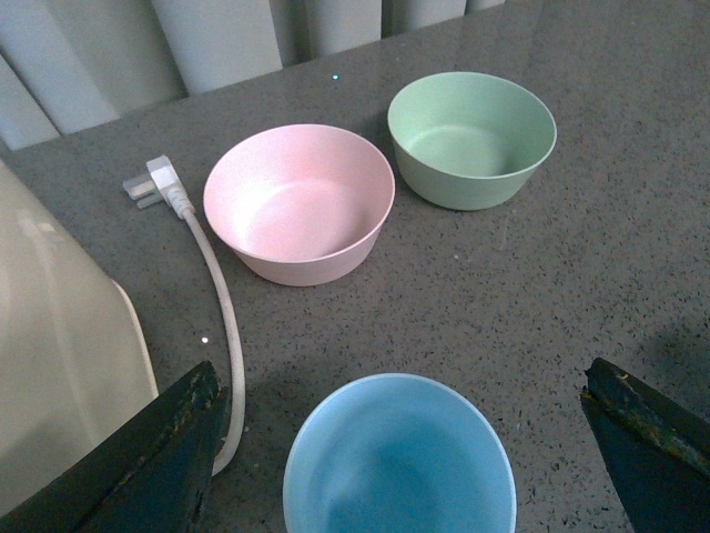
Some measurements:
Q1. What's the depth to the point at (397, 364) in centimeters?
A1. 25.5 centimeters

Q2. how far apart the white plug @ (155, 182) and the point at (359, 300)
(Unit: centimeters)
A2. 16.8 centimeters

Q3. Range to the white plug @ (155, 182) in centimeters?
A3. 31.1 centimeters

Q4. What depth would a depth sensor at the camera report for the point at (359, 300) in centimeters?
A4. 27.9 centimeters

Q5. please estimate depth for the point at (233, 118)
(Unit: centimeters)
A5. 38.6 centimeters

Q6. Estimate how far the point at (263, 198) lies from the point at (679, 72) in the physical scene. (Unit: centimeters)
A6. 42.0 centimeters

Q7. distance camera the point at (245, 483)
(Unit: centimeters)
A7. 21.9 centimeters

